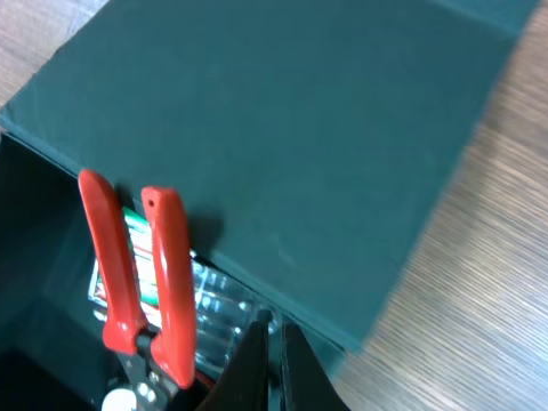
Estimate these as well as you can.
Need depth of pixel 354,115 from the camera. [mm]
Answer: About 176 millimeters from the camera.
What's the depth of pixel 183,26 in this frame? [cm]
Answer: Roughly 19.4 centimeters from the viewpoint.
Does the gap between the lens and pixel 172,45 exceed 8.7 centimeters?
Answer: Yes.
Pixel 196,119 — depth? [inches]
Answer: I'd say 6.9 inches.
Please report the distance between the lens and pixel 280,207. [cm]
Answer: 16.1 centimeters from the camera.
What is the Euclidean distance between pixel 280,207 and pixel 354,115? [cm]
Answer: Estimated: 5.8 centimeters.
